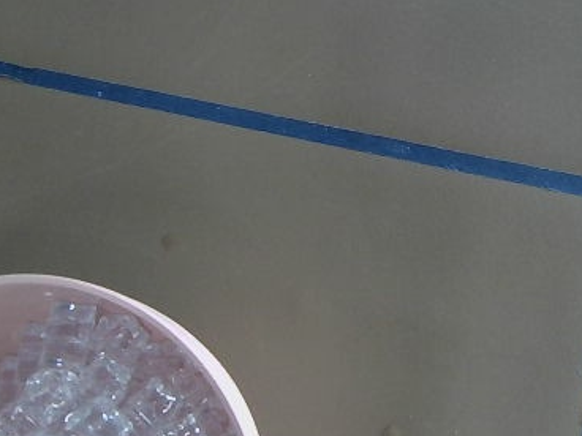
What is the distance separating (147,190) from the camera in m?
0.407

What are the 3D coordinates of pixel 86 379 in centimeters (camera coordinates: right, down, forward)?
(-9.3, 7.4, 35.7)

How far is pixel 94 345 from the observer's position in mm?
359

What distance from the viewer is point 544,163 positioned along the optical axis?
0.364 meters

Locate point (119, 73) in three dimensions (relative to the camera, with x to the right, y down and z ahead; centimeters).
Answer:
(-9.5, -8.1, 41.4)

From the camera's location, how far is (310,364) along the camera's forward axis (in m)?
0.383

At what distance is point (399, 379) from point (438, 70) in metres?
0.162

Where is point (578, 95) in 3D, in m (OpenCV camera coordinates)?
(0.148, -0.063, 0.362)

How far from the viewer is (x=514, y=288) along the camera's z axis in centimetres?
36.4

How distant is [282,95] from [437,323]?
145 mm

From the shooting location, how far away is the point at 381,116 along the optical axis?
382 millimetres

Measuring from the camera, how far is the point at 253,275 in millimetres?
392

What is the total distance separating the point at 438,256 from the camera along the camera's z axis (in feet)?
1.222

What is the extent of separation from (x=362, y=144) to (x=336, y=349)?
0.107 m

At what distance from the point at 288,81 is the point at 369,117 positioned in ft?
0.159

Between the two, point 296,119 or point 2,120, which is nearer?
point 296,119

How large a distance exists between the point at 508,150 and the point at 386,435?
15.7cm

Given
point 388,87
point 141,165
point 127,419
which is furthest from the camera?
point 141,165

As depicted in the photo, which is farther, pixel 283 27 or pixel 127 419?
pixel 283 27

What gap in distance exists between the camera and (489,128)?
0.370m

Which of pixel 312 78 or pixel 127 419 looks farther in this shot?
pixel 312 78

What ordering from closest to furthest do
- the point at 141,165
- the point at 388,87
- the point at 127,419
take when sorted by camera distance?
the point at 127,419 < the point at 388,87 < the point at 141,165

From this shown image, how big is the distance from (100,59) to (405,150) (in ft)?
0.585
